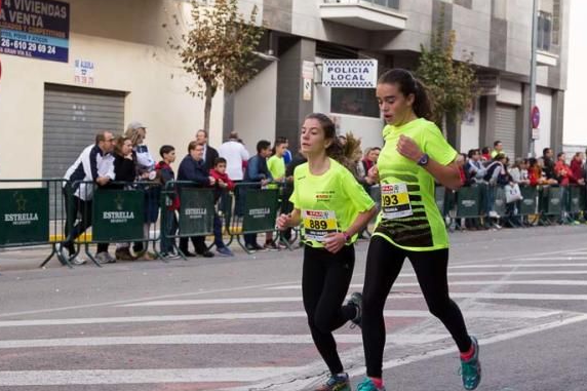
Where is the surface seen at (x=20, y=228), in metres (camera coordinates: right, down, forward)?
(-3.48, 0.42, 15.92)

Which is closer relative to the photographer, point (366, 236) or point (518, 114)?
point (366, 236)

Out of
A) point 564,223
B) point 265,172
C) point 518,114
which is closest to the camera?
point 265,172

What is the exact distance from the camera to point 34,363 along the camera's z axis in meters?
8.22

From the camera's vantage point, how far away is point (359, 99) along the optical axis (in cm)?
3441

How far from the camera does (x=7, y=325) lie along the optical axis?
10255 mm

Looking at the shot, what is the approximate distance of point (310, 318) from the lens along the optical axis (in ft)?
23.1

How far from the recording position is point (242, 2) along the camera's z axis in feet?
94.1

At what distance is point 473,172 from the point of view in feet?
93.3

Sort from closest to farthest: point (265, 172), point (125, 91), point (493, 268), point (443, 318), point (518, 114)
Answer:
point (443, 318) < point (493, 268) < point (265, 172) < point (125, 91) < point (518, 114)

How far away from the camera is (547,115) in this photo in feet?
156

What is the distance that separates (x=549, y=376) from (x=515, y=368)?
0.33m

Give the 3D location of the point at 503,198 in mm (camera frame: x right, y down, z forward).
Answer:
(4908, 72, 29006)

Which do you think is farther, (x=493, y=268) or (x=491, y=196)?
(x=491, y=196)

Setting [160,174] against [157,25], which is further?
[157,25]

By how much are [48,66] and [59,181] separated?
24.9 feet

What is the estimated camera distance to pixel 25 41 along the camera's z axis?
75.8ft

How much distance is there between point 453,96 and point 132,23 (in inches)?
452

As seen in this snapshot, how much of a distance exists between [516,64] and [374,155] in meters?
20.4

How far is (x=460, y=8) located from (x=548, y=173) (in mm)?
7139

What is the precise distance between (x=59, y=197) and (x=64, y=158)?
823 centimetres

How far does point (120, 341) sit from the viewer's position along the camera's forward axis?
929cm

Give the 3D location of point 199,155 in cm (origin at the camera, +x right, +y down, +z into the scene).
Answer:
(-145, -62, 1923)
